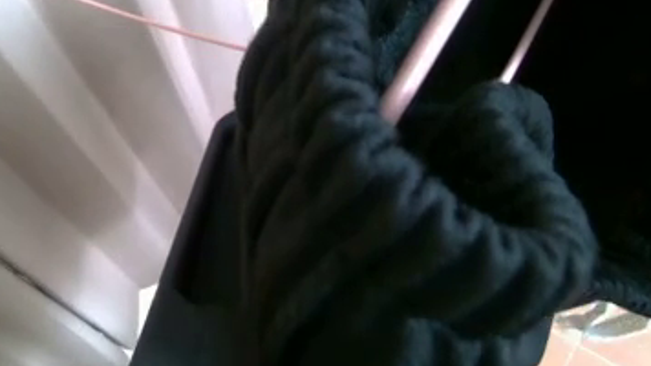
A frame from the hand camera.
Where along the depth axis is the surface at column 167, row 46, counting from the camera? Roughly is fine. about 1035 millimeters
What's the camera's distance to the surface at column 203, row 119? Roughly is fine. about 1267 millimeters
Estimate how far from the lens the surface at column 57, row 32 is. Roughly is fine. about 812 millimeters
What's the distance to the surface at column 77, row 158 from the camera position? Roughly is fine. about 922 millimeters
